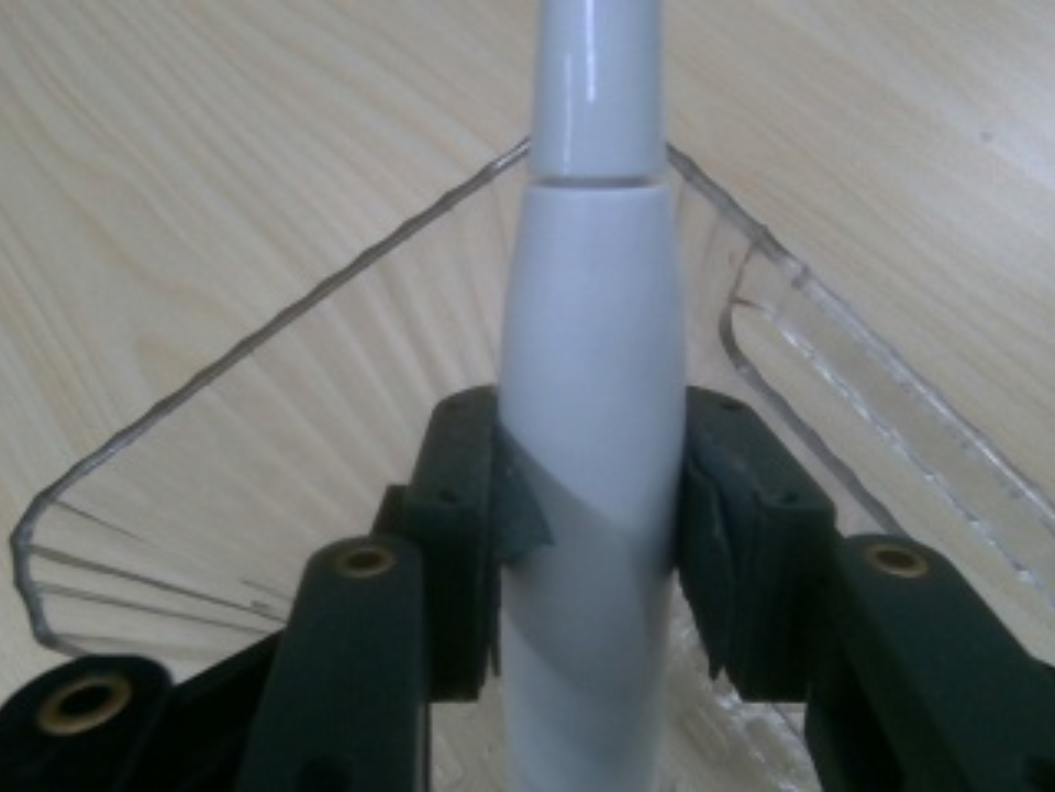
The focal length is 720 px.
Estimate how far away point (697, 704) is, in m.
0.165
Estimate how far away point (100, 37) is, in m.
0.271
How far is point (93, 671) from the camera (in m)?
0.060
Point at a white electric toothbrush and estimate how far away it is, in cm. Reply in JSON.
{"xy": [591, 338], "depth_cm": 8.2}
